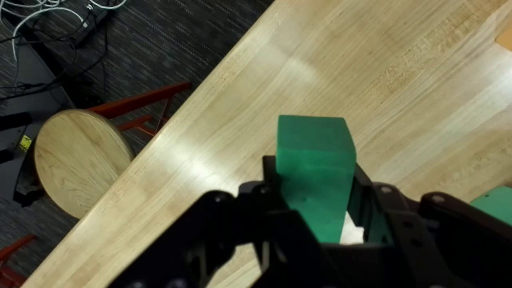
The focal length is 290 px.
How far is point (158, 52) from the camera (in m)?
1.403
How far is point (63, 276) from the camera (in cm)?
49.8
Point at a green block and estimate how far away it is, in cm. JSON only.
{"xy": [315, 155], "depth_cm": 14.1}
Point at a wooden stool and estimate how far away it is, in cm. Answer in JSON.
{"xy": [82, 150], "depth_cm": 81.9}
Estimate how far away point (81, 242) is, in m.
0.468
